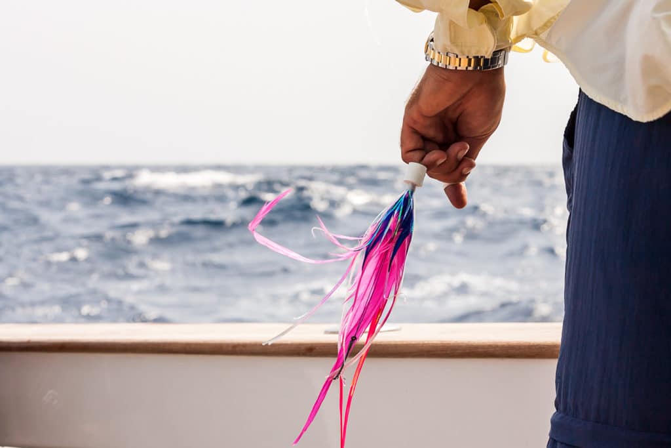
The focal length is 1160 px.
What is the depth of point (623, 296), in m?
0.779
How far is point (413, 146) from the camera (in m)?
0.993
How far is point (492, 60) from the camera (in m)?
0.941
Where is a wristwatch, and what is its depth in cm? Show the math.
Pixel: (464, 60)
Endpoints: (424, 54), (506, 62)
Apparent size = sqrt((506 - 424)^2 + (62 - 54)^2) = 82 px
True size ≈ 6.7 cm
Distance = focal length * true size / apparent size = 1160 * 6.7 / 82 = 94.8 cm
